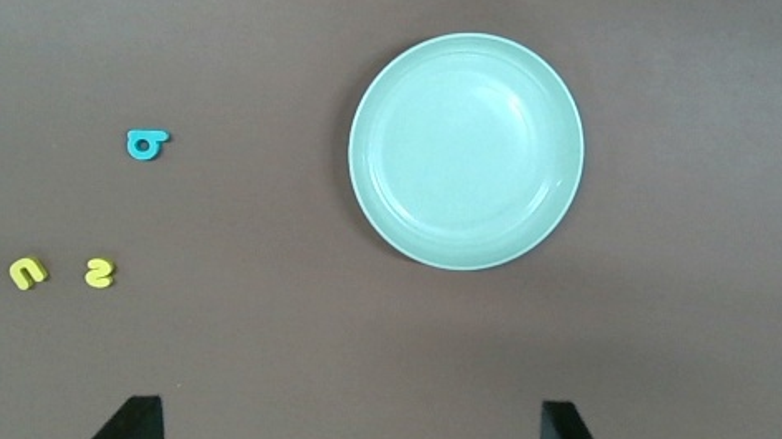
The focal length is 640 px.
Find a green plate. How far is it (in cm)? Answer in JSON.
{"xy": [468, 149], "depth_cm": 55.3}
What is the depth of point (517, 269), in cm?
57.7
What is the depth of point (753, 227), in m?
0.590
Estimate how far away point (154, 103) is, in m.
0.532
